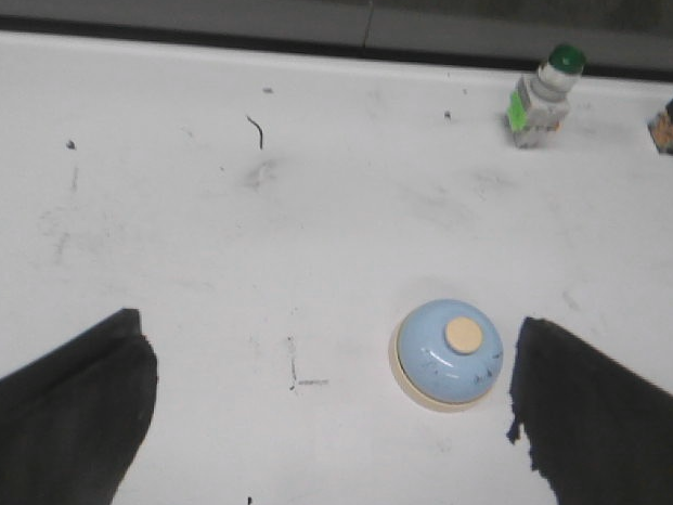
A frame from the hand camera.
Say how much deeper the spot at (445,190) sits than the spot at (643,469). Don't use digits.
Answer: Thirty-two centimetres.
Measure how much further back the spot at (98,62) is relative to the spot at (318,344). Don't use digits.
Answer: Eight centimetres.
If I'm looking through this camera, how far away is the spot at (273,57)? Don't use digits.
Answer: Forty-three centimetres.
